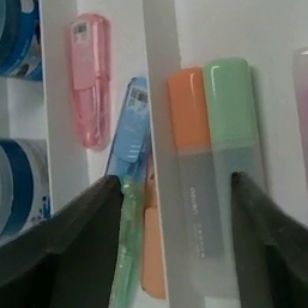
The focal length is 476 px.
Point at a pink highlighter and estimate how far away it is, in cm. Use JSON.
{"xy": [89, 78], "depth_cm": 29.7}
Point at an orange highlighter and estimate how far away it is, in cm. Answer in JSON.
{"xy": [188, 133], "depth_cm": 24.7}
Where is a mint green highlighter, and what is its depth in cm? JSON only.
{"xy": [229, 114], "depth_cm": 23.6}
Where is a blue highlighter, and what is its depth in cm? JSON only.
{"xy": [128, 133], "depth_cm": 27.3}
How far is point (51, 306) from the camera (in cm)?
7.4
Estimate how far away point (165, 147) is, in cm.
24.7
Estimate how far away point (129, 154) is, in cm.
27.2
